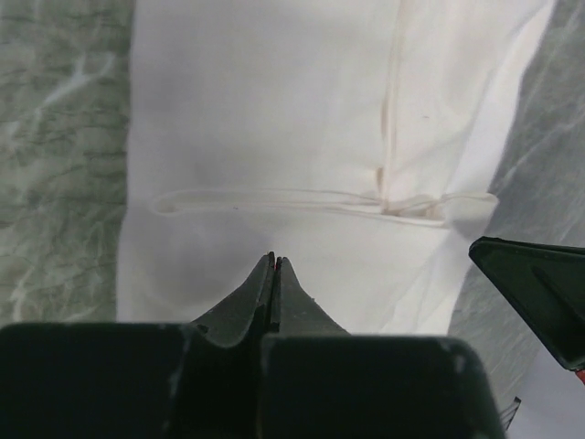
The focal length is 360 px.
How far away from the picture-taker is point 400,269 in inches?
9.04

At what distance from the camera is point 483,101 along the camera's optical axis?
0.22 metres

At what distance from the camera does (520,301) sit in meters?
0.21

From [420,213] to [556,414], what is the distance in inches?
26.30

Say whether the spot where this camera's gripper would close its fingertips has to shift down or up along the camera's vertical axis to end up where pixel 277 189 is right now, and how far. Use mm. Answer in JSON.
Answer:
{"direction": "up", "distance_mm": 33}

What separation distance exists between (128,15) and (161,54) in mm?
15

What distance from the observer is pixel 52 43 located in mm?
108

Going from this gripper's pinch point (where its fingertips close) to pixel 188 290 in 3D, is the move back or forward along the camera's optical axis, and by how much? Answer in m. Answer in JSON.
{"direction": "forward", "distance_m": 0.019}

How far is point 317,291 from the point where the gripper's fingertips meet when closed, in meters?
0.07

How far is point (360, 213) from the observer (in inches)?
7.86

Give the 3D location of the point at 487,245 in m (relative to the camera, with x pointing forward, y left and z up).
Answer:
(0.219, -0.121, -0.015)

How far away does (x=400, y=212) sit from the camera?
21.7 centimetres

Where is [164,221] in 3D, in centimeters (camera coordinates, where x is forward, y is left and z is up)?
(14.9, 5.3, 0.0)

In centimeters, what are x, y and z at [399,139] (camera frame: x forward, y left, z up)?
(19.6, -6.0, 4.5)

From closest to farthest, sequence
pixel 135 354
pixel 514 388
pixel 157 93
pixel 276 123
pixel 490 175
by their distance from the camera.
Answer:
pixel 135 354, pixel 157 93, pixel 276 123, pixel 490 175, pixel 514 388

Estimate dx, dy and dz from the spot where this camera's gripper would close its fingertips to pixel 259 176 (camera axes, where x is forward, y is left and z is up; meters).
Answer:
(0.016, 0.009, 0.038)

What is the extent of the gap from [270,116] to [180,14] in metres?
0.05

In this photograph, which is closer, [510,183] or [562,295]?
[562,295]

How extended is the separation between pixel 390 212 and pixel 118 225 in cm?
14.6

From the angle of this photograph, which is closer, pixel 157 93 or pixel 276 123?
pixel 157 93

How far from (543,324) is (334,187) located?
0.14m

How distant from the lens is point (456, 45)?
0.19 meters

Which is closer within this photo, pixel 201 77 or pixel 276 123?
pixel 201 77

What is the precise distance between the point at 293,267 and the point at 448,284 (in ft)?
0.54

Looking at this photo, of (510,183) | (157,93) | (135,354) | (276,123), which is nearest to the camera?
(135,354)

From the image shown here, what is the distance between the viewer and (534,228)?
15.15 inches

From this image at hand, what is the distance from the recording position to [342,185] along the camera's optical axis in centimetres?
19.1
